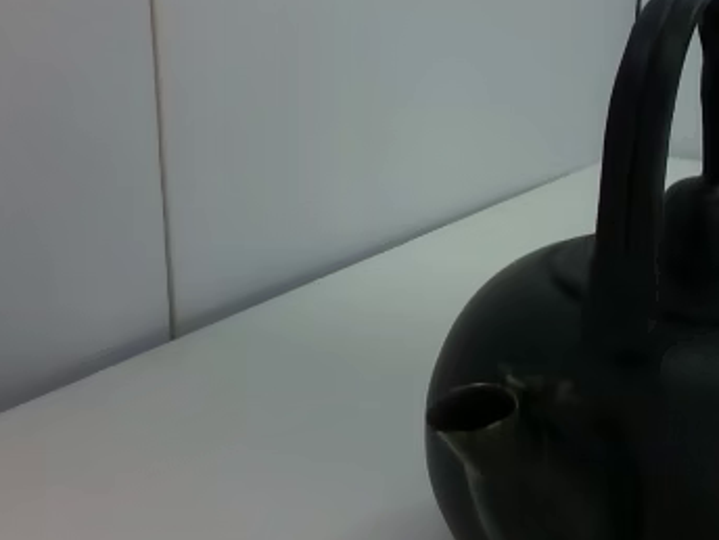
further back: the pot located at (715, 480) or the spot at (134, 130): The spot at (134, 130)
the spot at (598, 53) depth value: 78.3 cm
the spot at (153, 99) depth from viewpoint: 50.2 cm
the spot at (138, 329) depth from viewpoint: 52.1 cm
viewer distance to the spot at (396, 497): 39.1 cm
